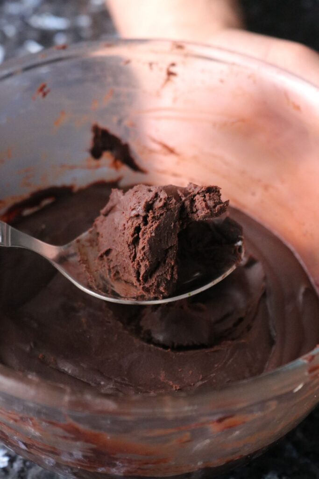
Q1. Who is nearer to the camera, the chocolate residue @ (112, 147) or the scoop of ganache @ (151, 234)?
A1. The scoop of ganache

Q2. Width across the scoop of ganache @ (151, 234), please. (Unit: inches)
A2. Approx. 1.5 in

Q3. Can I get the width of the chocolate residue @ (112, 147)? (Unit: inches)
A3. Approx. 0.5 in

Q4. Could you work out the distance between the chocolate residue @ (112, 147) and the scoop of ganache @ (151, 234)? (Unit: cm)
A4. Approx. 9.6 cm

